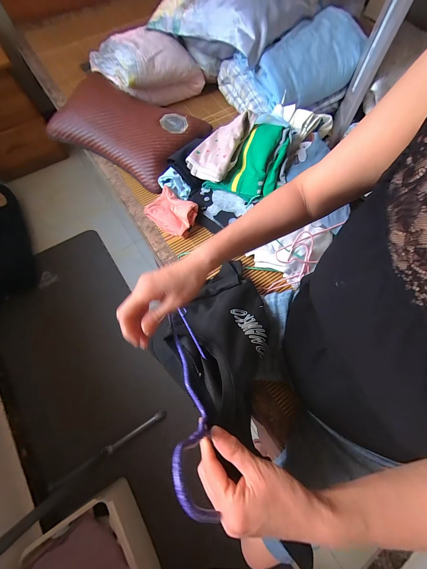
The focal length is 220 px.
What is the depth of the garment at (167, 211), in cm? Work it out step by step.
Edges: (146, 206), (189, 232)
Real size ≈ 14.3 cm
Apparent size = √((189 − 146)² + (232 − 206)²) = 50 px
Distance from the camera = focal length × real size ÷ apparent size = 220 × 14.3 ÷ 50 = 62.9 cm
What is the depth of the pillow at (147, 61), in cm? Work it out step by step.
Edges: (107, 38), (197, 95)
Real size ≈ 37.8 cm
Apparent size = √((197 − 107)² + (95 − 38)²) = 107 px
Distance from the camera = focal length × real size ÷ apparent size = 220 × 37.8 ÷ 107 = 77.7 cm
